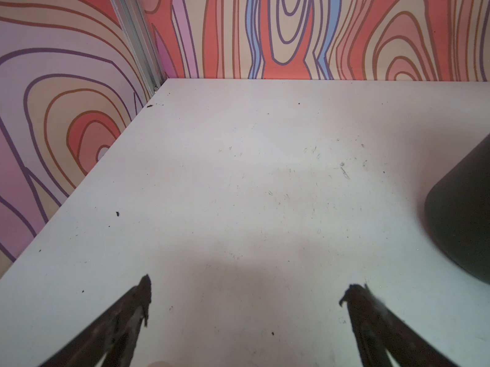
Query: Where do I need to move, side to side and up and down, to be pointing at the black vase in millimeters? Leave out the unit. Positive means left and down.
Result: -150, -18
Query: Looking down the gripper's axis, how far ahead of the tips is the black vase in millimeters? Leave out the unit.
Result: 48
